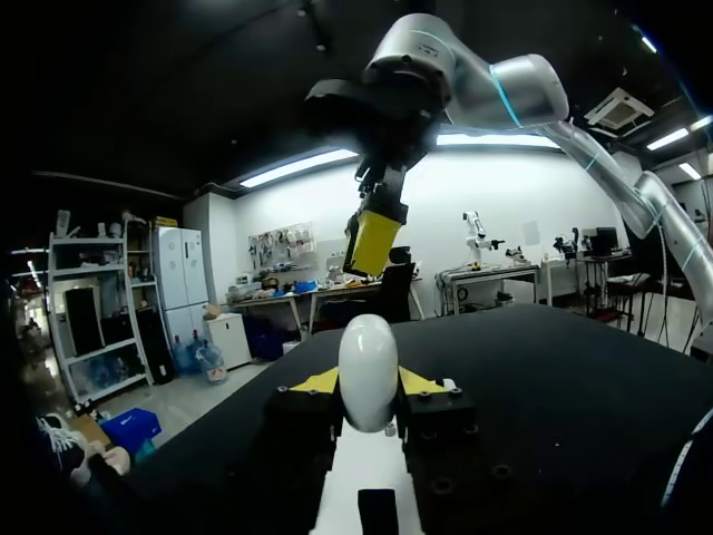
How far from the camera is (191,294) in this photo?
2.524 metres

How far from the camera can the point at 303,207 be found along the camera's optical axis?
3302mm

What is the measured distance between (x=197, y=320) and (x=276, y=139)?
285.3cm

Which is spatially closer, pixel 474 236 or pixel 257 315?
pixel 474 236

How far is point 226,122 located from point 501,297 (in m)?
4.482

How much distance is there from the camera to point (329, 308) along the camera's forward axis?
8.816 ft

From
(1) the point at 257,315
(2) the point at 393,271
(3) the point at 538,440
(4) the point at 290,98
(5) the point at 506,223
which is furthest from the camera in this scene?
(1) the point at 257,315

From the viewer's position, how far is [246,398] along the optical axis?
292 millimetres

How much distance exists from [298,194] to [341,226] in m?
0.918

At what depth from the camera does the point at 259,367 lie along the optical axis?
232.1 centimetres

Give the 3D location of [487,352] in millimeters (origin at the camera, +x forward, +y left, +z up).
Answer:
(352, -194, -122)

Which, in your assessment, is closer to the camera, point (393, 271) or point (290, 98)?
point (393, 271)

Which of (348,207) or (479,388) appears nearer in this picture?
(479,388)

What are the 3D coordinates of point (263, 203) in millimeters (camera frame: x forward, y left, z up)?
(3408, 1789, 1264)

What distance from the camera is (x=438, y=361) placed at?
1.189 feet

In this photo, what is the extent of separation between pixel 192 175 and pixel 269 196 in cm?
148.4

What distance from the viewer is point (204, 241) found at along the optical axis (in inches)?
114.19

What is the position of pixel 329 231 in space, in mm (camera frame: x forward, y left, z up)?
(3239, 617, 698)

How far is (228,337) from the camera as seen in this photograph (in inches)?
88.66

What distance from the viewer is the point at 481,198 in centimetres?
284.4

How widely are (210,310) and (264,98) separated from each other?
2.715 m

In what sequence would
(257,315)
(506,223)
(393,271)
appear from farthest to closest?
(257,315) → (506,223) → (393,271)

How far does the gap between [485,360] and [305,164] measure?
10.453 feet
